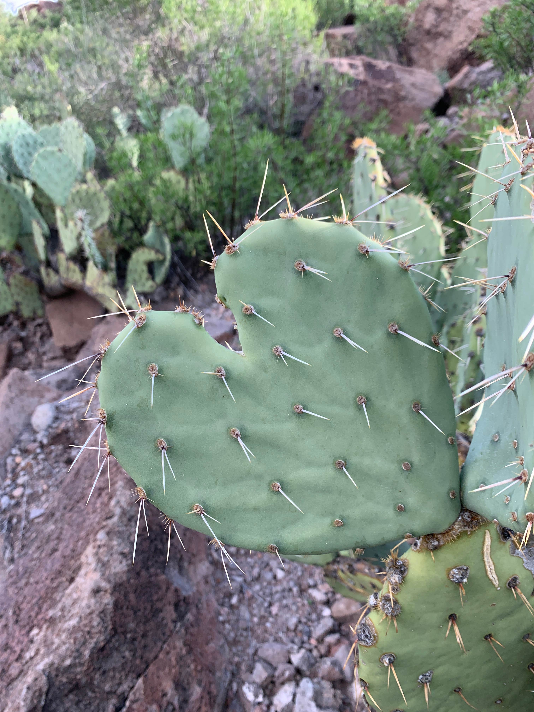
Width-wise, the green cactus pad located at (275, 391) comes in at 21.0 cm.
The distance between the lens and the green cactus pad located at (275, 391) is 36.3 cm.
